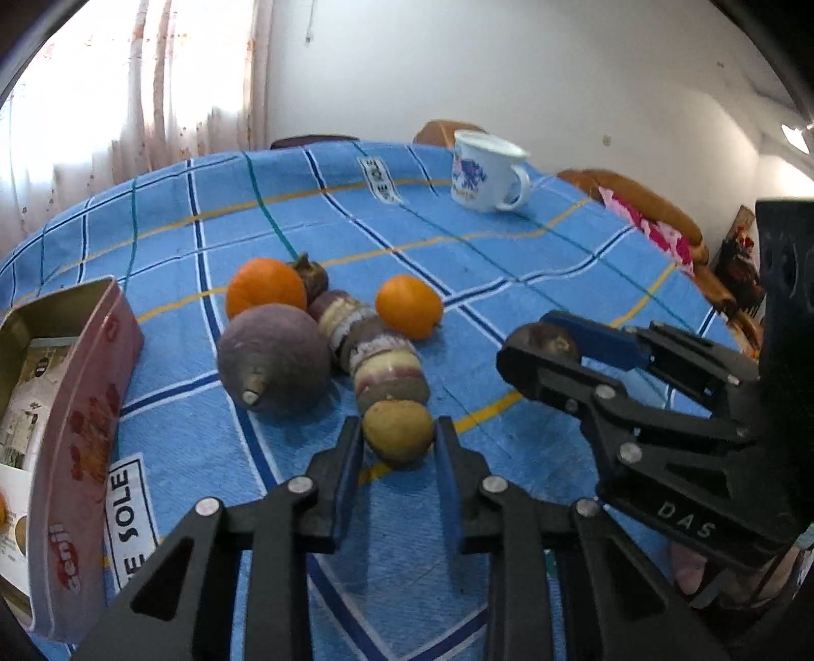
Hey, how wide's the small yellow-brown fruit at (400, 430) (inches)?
Maybe 1.0 in.
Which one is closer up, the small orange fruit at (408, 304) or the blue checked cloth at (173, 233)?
Pretty sure it's the small orange fruit.
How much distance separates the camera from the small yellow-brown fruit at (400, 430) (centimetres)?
Looks like 10.9 cm.
